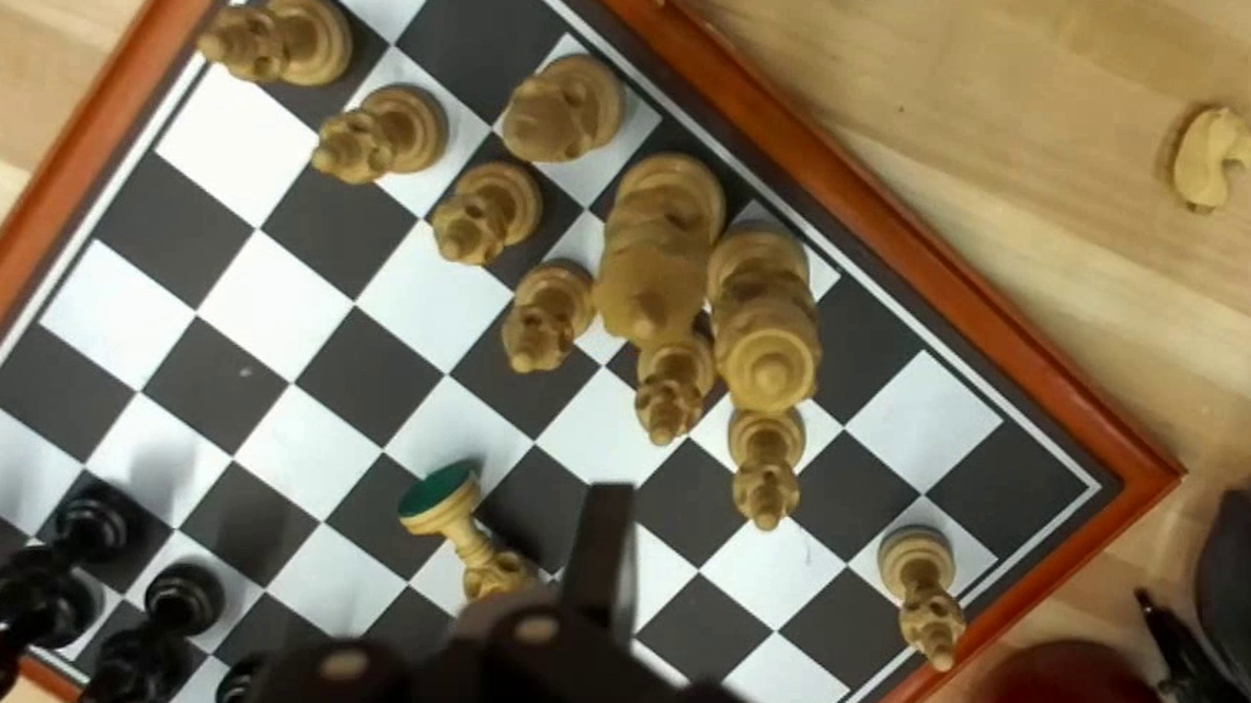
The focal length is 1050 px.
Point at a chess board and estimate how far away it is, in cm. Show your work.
Pixel: (213, 347)
Edges: (64, 138), (923, 694)
Apparent size = sqrt((923 - 64)^2 + (694 - 138)^2) = 1023 px
Actual size ≈ 36.5 cm
Depth = focal length * actual size / apparent size = 1050 * 36.5 / 1023 = 37.5 cm
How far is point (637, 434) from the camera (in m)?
0.376
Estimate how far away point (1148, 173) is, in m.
0.362
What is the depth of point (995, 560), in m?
0.391
